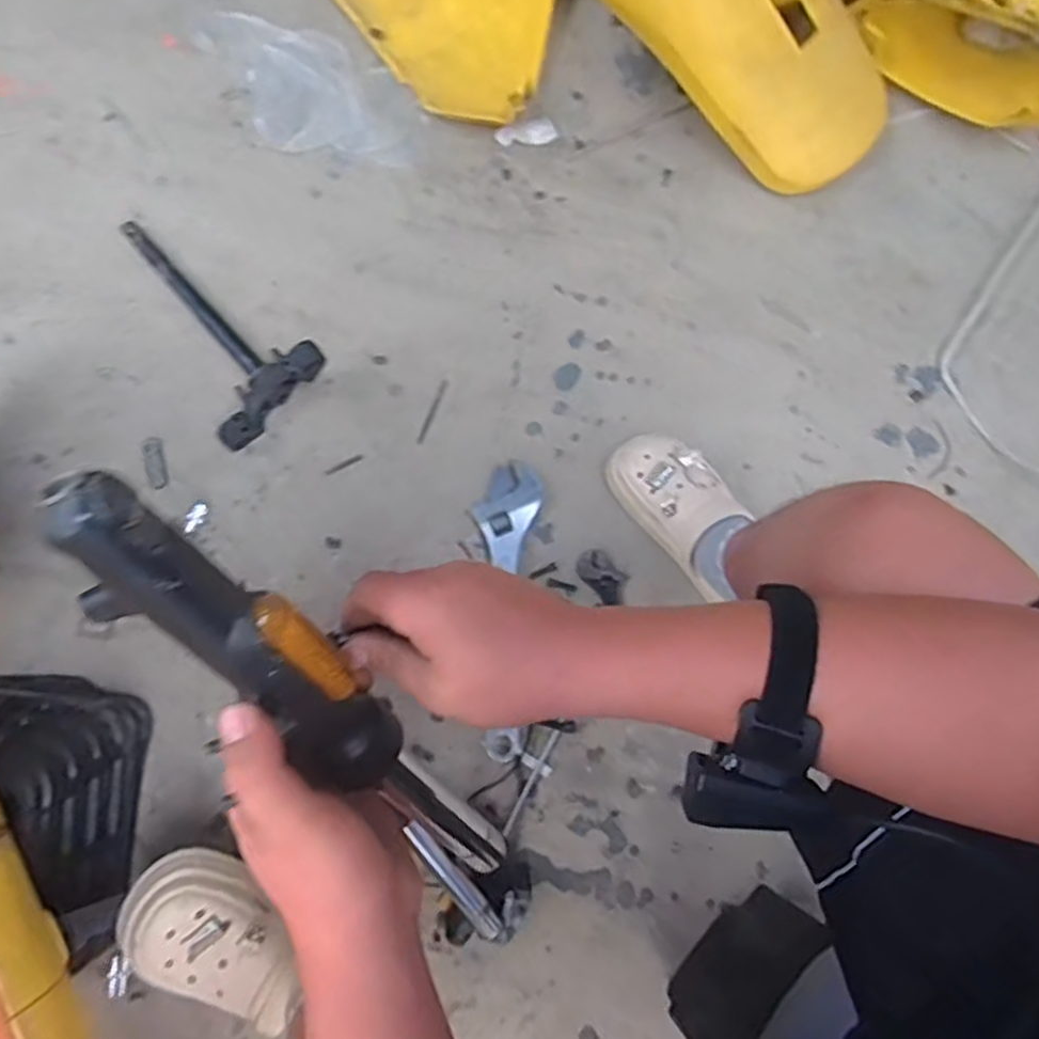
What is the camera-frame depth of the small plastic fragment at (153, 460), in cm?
95.7
